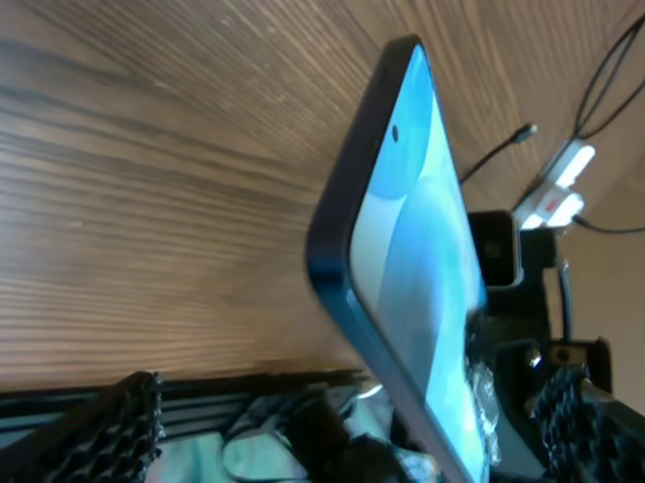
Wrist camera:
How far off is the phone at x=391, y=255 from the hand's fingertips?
~3.6 centimeters
